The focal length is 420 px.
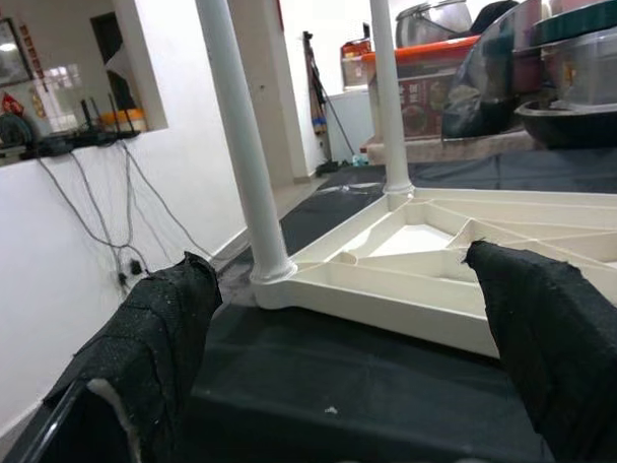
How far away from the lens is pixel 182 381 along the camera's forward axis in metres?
0.080

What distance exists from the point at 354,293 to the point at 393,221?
0.799ft

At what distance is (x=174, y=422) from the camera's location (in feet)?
0.250

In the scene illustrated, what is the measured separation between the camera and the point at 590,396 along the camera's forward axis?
64 mm

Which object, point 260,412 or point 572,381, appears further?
point 260,412

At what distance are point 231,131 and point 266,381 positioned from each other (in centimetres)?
20.2

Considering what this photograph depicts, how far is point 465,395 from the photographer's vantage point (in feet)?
0.935

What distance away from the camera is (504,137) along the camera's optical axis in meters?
1.187

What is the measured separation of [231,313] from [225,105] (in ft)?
0.737

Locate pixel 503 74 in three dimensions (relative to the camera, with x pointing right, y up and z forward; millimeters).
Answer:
(574, 461, 1197)

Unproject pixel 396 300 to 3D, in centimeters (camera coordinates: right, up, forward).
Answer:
(7.1, -5.6, 33.4)

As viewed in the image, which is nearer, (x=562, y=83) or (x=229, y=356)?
(x=229, y=356)

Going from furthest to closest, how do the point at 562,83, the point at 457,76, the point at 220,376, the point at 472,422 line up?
the point at 457,76 > the point at 562,83 > the point at 220,376 > the point at 472,422

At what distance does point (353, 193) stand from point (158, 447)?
764mm

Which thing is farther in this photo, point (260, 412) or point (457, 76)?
point (457, 76)

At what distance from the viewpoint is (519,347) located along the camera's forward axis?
8.3cm

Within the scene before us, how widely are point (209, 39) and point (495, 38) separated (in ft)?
3.684

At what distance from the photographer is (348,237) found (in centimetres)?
52.7

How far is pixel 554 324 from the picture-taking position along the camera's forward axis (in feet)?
0.236

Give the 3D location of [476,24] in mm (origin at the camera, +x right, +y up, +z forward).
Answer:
(525, 646, 1273)

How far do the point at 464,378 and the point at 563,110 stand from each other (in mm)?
847

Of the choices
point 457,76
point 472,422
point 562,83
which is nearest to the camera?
point 472,422

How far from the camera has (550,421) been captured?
0.074m
